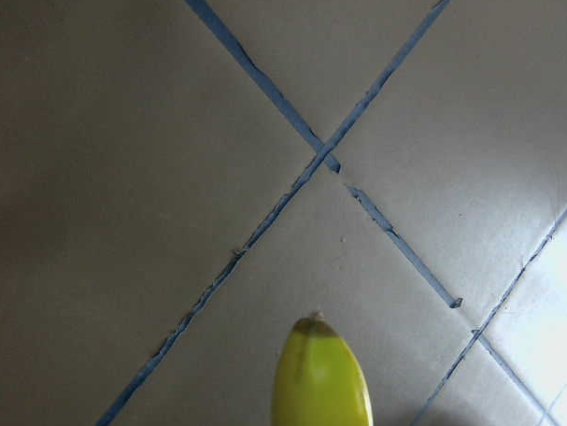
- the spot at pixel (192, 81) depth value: 0.29 meters
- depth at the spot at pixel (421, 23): 0.38 meters
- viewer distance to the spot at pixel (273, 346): 0.41 meters
